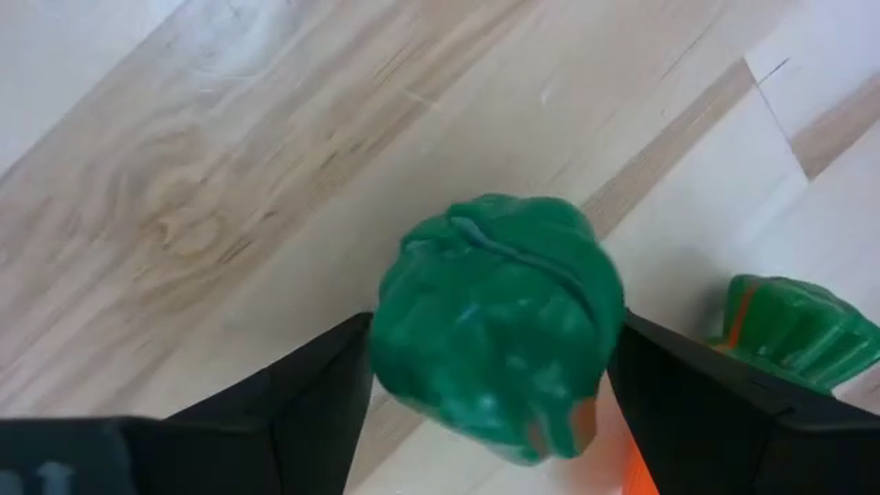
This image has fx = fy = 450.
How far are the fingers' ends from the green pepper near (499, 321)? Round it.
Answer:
About 3 cm
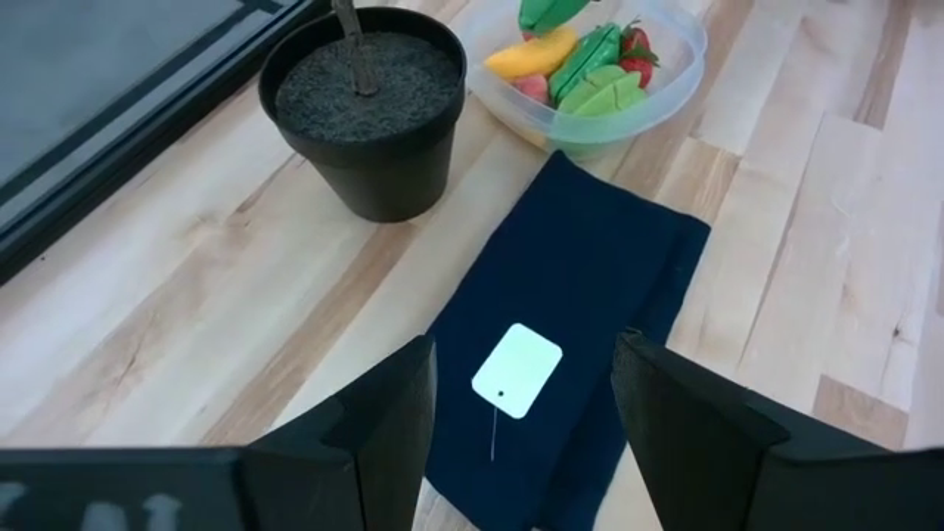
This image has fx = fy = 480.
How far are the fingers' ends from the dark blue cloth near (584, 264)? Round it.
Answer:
About 21 cm
